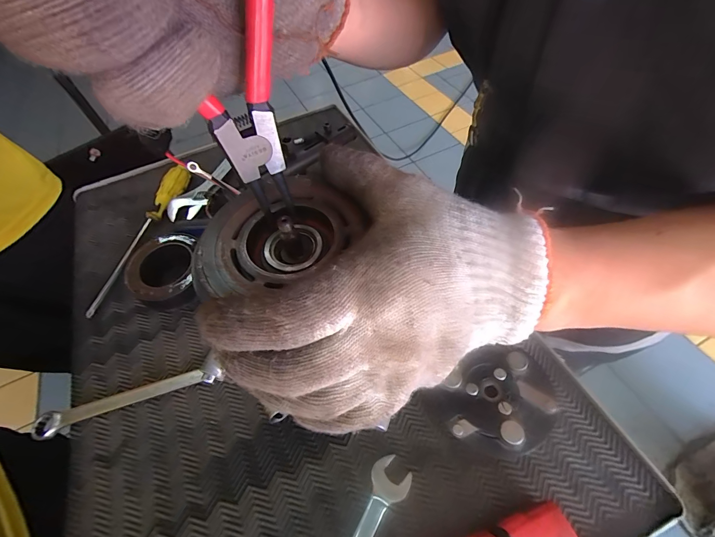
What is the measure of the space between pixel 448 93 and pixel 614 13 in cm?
215.9

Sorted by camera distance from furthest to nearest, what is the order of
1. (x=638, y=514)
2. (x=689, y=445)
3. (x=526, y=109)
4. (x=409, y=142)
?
(x=409, y=142) → (x=689, y=445) → (x=638, y=514) → (x=526, y=109)

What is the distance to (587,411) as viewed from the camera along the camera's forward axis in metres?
0.30

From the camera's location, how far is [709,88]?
0.482ft

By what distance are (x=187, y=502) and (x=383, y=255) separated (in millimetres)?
287

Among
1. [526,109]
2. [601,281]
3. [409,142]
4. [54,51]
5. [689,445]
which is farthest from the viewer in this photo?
[409,142]

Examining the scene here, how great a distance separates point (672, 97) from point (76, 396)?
1.710 ft

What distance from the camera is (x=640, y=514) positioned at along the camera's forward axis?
25.8cm

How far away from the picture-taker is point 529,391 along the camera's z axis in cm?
29.8

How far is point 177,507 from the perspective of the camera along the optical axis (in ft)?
0.93

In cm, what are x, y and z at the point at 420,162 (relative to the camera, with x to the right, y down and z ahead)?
(33.8, -57.3, 183.0)

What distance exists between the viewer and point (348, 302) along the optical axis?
0.463 feet

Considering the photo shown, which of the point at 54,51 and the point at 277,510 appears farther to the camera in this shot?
the point at 277,510

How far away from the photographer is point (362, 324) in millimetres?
144

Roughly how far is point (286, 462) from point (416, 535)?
0.395 feet

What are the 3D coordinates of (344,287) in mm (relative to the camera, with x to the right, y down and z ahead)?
(-6, 8, 142)

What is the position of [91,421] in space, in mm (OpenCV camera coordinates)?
(-259, 149, 331)

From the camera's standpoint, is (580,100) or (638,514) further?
(638,514)

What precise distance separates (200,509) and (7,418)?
146.5 cm

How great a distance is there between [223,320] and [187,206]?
0.41 metres

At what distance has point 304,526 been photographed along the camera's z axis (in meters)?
0.27

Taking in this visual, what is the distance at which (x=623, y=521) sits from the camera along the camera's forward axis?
0.842 ft

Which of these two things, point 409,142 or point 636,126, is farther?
point 409,142
